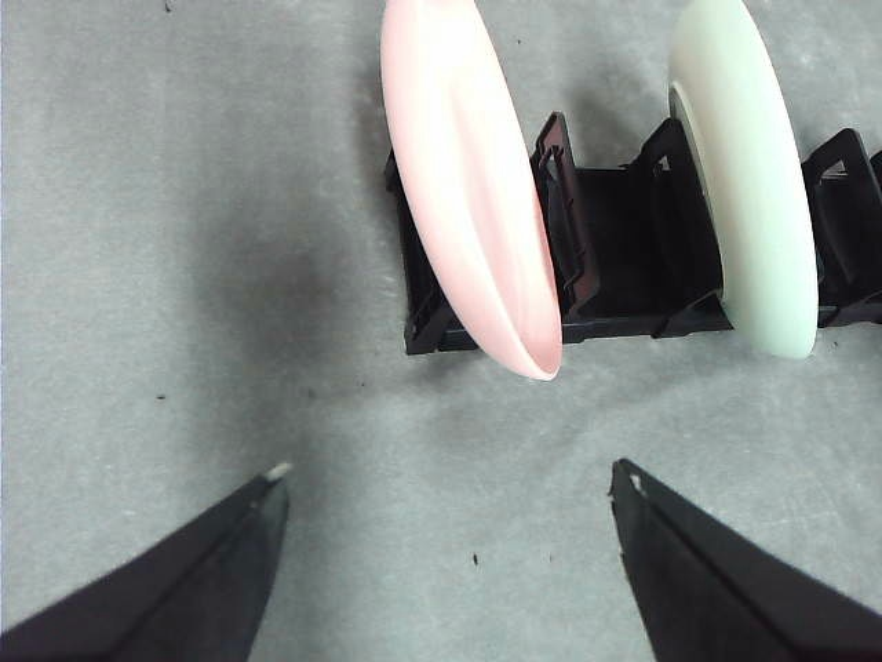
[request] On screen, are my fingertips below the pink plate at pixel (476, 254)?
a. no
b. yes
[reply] b. yes
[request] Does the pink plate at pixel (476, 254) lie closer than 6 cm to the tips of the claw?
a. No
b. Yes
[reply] a. No
